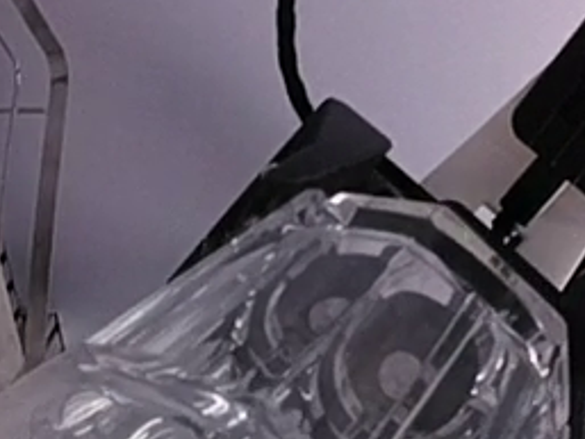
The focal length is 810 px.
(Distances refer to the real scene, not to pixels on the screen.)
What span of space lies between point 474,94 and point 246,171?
0.21 meters

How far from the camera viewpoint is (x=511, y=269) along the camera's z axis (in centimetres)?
20.3

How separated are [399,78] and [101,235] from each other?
0.30 meters

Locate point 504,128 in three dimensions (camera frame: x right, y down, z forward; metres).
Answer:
(0.057, -0.025, 0.211)

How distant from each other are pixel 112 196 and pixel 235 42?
180 millimetres

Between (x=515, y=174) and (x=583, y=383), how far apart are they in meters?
0.06

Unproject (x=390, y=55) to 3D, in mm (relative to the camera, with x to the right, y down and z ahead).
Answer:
(81, -137, 660)

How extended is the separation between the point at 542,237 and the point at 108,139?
539 mm

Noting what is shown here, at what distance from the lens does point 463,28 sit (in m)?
0.65

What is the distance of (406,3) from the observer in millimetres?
643

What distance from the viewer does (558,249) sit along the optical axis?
8.53 inches

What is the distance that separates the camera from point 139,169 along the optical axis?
2.316 feet

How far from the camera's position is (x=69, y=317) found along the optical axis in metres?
0.77

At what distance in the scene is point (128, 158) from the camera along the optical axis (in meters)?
0.70

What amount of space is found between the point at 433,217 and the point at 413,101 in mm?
490

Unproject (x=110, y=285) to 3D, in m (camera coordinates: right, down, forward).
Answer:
(-0.174, 0.062, 0.753)

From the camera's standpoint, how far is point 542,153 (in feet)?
0.66

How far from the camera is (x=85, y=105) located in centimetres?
68.5
